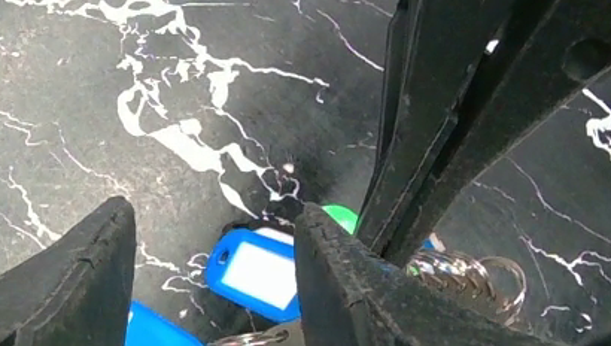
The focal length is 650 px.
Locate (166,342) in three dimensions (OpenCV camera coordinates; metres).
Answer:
(-0.047, 0.056, 0.213)

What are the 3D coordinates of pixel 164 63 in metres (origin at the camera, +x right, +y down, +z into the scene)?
(-0.059, -0.046, 0.264)

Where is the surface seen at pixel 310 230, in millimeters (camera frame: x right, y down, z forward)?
(1, 11, 123)

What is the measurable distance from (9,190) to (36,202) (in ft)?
0.04

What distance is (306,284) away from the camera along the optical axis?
4.89 inches

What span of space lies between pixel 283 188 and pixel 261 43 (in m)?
0.07

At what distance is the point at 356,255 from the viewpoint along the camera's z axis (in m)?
0.11

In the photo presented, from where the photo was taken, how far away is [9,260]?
22.3 cm

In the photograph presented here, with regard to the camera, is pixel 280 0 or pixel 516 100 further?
pixel 280 0

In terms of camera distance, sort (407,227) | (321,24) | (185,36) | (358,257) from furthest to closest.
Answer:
1. (321,24)
2. (185,36)
3. (407,227)
4. (358,257)

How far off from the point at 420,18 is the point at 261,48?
151mm

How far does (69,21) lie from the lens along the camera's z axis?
257 millimetres

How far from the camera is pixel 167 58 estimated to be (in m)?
0.27

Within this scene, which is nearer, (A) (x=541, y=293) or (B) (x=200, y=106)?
(B) (x=200, y=106)

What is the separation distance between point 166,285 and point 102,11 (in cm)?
11.8

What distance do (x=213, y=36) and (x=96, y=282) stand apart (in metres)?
0.19

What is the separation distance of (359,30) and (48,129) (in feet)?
0.48

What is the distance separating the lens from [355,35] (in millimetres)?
296

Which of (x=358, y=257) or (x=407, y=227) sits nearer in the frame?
(x=358, y=257)

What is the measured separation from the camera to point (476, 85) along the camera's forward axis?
0.15 m

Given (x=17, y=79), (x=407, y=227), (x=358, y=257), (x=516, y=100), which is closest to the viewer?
(x=358, y=257)

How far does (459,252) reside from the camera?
0.28 m

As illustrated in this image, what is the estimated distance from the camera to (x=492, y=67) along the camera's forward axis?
14.2 cm
